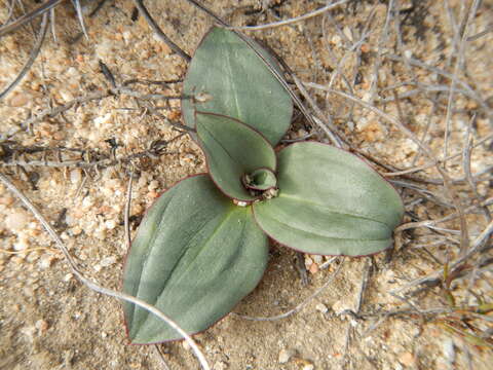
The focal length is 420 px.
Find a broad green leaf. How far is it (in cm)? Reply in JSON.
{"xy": [191, 261], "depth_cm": 14.3}
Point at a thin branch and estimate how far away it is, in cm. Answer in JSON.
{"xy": [299, 305], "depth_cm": 15.6}
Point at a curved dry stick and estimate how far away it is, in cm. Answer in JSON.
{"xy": [426, 152], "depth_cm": 14.3}
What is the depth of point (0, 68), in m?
0.16
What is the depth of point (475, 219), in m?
0.16
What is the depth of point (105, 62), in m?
0.17
